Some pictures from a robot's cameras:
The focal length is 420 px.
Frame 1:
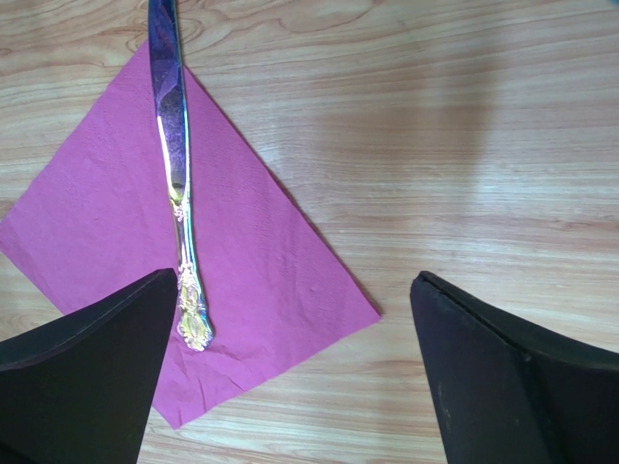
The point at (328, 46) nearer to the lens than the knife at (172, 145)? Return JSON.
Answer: {"value": true}
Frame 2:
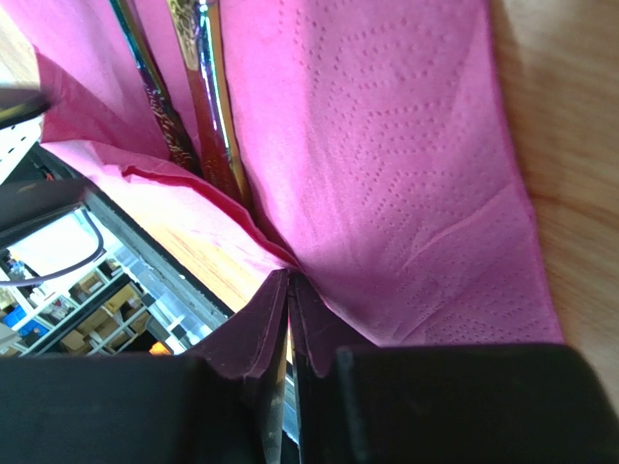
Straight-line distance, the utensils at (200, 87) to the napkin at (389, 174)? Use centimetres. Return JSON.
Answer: {"value_cm": 5.5}
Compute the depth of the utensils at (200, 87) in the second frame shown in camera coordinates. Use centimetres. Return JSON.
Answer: {"value_cm": 10.1}
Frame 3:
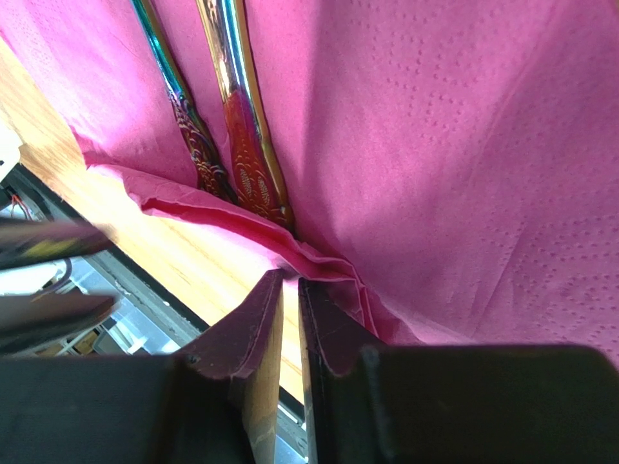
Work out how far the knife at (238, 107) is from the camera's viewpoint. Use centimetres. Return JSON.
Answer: {"value_cm": 10.5}
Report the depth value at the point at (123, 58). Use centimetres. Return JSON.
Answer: {"value_cm": 13.0}
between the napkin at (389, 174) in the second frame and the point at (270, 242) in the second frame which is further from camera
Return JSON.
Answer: {"value": "point at (270, 242) in the second frame"}
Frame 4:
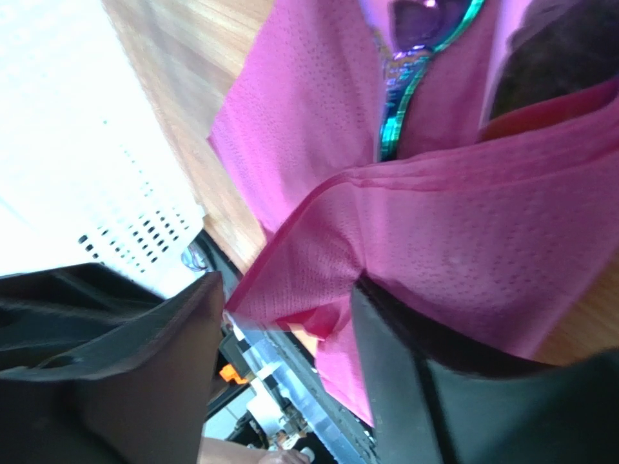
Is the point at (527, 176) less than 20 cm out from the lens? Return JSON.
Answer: {"value": true}
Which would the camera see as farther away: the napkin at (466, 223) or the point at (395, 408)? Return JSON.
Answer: {"value": "point at (395, 408)"}
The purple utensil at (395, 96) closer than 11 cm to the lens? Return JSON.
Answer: {"value": true}
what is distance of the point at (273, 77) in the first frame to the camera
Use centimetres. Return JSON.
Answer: {"value_cm": 20.9}
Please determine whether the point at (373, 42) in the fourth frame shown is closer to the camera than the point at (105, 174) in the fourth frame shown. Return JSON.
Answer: {"value": true}
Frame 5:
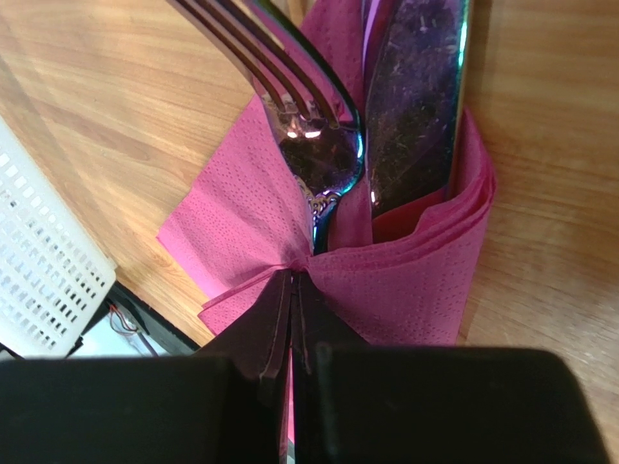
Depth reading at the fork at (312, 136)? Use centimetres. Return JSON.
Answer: {"value_cm": 9.2}
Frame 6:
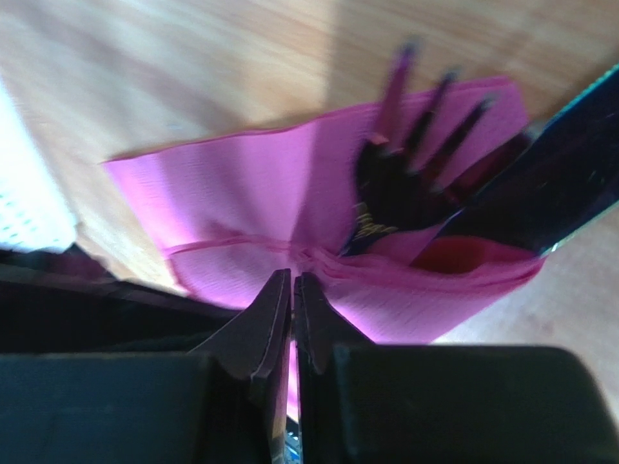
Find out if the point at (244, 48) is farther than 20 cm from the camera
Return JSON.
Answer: {"value": false}
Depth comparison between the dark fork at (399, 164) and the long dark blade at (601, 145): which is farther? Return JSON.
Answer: {"value": "dark fork"}
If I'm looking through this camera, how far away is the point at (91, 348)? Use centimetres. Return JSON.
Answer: {"value_cm": 10.9}
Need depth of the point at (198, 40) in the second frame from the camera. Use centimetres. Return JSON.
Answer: {"value_cm": 8.8}
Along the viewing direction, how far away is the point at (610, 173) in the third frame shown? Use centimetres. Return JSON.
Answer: {"value_cm": 6.3}
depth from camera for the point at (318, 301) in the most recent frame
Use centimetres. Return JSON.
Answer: {"value_cm": 11.1}
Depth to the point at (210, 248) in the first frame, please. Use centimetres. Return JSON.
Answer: {"value_cm": 25.4}
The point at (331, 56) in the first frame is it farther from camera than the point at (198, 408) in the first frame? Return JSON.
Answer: {"value": false}
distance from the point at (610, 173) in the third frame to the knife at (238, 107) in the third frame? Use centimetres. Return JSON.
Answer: {"value_cm": 7.9}
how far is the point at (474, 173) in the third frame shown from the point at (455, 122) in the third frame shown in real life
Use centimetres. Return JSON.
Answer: {"value_cm": 1.1}
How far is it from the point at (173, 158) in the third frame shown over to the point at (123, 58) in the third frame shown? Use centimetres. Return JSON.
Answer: {"value_cm": 3.5}
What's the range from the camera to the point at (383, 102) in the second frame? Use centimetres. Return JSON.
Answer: {"value_cm": 6.5}
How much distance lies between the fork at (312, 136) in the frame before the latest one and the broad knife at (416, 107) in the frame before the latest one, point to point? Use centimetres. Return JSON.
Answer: {"value_cm": 2.7}
